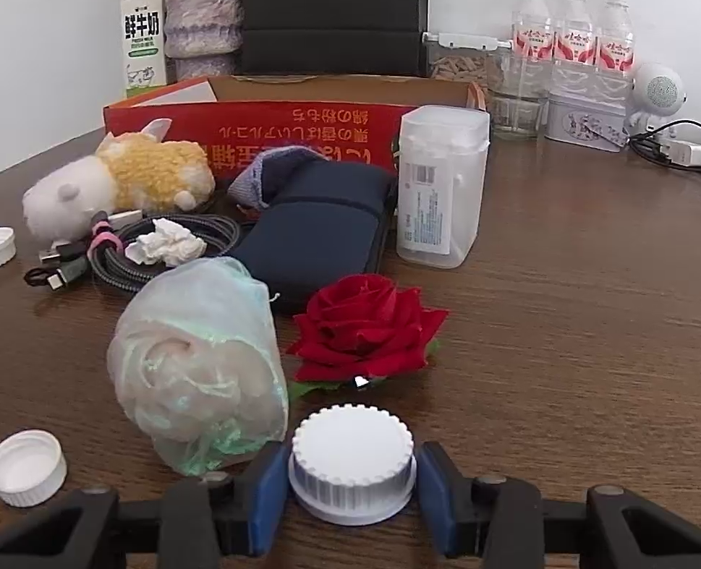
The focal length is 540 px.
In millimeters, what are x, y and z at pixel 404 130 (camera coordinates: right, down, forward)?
(29, -83, 282)

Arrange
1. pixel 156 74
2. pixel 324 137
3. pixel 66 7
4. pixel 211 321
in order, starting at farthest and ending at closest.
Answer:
1. pixel 66 7
2. pixel 156 74
3. pixel 324 137
4. pixel 211 321

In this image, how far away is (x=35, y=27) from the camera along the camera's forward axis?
2.855ft

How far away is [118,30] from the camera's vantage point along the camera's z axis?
33.42 inches

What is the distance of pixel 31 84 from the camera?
36.67 inches

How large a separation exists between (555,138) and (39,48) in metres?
0.97

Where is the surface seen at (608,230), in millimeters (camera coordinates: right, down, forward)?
(194, -44, 373)

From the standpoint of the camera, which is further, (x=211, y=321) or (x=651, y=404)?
(x=651, y=404)

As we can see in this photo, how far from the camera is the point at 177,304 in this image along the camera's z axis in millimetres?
157

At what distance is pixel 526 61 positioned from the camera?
0.64 meters

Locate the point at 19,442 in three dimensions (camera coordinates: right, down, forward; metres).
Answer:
(-0.120, 0.055, 0.162)

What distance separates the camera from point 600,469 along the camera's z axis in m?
0.17

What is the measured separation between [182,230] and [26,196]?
5.17 inches

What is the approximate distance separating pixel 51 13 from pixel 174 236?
90.6 centimetres

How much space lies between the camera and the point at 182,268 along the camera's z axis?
0.17 meters

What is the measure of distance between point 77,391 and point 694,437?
0.26 meters

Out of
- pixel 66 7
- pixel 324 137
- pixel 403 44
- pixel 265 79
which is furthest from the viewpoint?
pixel 66 7

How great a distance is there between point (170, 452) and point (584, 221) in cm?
34.5

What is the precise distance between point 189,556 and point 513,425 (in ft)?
0.49

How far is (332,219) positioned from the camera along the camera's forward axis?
0.28 metres

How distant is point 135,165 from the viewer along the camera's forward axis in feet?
1.12

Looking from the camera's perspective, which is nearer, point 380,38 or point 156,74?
point 380,38

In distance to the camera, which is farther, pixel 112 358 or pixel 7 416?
pixel 7 416
